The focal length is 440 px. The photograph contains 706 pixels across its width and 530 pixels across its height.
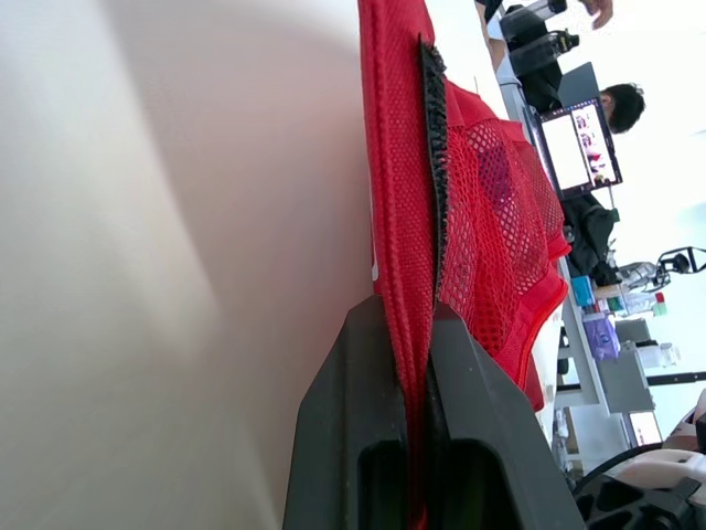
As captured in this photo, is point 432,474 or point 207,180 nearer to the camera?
point 432,474

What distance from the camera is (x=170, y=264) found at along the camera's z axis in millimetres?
85

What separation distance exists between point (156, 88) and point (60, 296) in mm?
51

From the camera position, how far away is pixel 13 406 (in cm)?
6.2

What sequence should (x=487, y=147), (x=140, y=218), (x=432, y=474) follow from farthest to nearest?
(x=487, y=147), (x=140, y=218), (x=432, y=474)

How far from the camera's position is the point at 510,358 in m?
0.136

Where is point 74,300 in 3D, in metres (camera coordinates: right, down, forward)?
(-0.046, 0.006, 0.071)

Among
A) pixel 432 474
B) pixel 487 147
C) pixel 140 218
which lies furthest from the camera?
pixel 487 147

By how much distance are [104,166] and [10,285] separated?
0.090ft

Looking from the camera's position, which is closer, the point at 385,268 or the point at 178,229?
the point at 385,268

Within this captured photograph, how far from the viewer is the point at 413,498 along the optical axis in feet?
0.211

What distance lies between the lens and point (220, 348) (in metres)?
0.088

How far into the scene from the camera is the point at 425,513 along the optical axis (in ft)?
0.211

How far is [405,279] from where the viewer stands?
6.4 cm

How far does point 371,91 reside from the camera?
0.069 metres

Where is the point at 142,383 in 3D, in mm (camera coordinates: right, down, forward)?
(-37, 20, 75)

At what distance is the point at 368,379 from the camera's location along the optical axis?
0.204ft

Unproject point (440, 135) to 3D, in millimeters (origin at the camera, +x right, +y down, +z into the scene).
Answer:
(15, -23, 74)

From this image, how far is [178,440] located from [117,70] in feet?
0.242

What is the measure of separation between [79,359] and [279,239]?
0.052 m

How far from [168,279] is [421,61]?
6.2cm

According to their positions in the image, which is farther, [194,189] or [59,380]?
[194,189]
